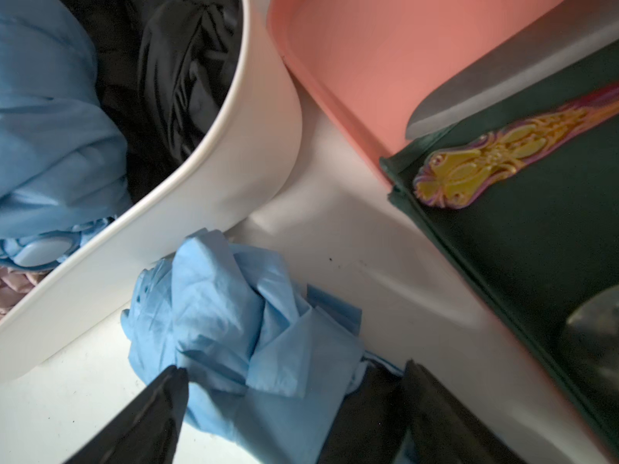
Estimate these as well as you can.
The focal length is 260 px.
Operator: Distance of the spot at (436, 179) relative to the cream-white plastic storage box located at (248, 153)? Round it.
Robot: 3 in
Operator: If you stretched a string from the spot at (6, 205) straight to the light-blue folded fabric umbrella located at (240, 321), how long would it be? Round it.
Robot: 3 in
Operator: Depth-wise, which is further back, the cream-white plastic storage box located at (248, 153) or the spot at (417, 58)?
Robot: the spot at (417, 58)
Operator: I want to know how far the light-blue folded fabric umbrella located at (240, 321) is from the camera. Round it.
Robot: 3 in
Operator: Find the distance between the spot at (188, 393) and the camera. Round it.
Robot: 3 in
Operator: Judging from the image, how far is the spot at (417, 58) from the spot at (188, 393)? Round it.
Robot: 7 in
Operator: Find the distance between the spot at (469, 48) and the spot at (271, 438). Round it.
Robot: 7 in
